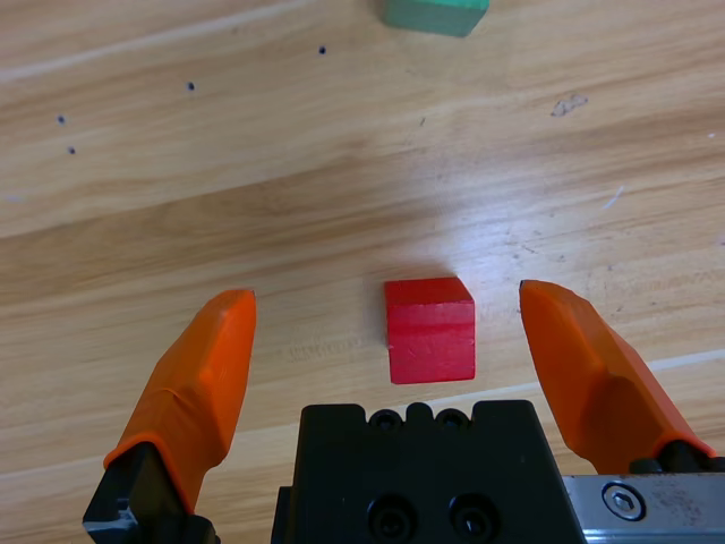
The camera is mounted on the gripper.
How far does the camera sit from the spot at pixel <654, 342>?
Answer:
Roughly 24.5 cm from the viewpoint.
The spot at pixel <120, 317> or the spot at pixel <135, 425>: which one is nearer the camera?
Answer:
The spot at pixel <135, 425> sits closer.
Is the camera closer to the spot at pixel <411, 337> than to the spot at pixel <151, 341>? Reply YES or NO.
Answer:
YES.
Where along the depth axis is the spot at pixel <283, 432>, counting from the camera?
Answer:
Maybe 26.5 cm.
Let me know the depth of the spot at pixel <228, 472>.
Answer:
27.3 cm, roughly.
